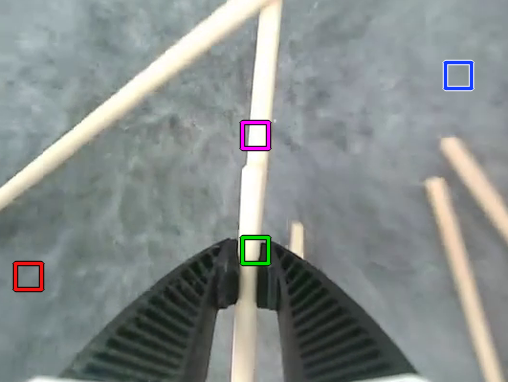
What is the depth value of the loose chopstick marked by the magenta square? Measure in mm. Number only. 149
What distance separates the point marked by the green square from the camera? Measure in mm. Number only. 133
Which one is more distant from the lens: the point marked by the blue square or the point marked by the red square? point marked by the red square
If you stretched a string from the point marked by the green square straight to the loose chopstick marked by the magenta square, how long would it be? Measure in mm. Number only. 41
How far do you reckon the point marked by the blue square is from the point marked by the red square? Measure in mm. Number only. 176
